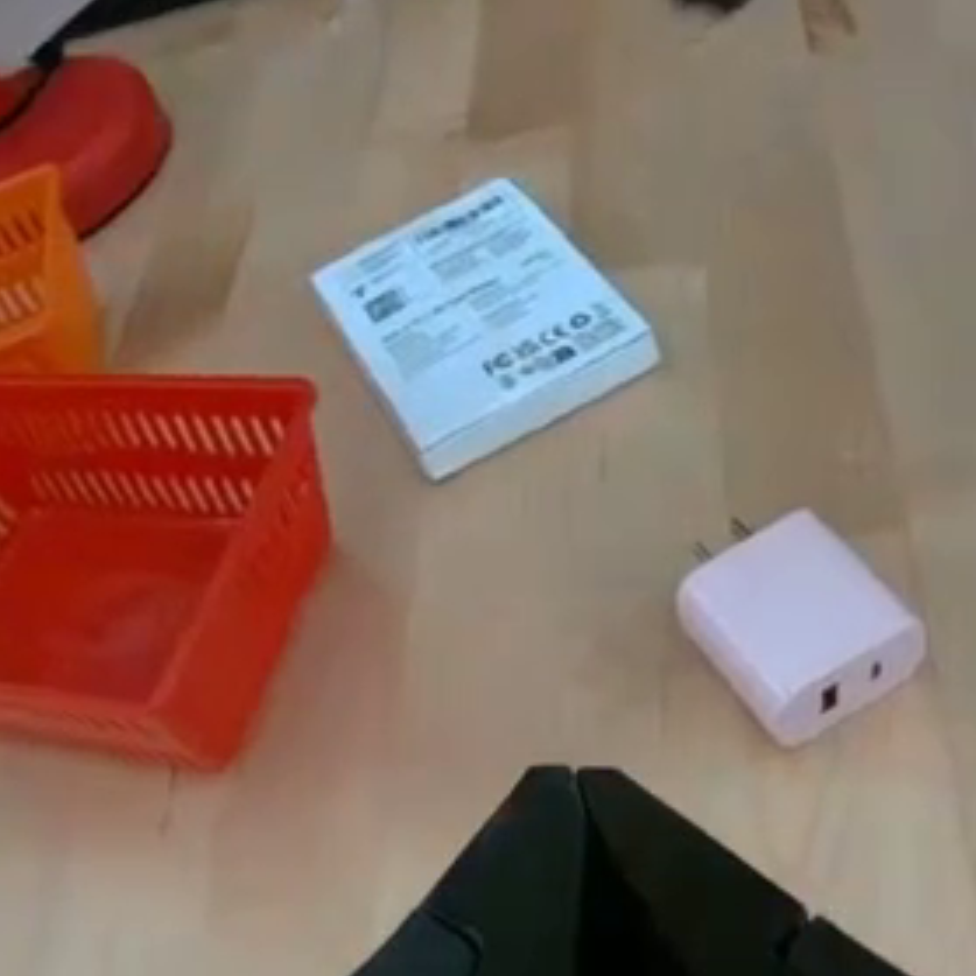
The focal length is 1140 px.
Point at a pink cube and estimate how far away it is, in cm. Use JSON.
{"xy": [799, 627], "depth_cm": 27.4}
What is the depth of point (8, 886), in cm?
32.6
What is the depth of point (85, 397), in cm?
36.1
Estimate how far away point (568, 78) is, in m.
0.49
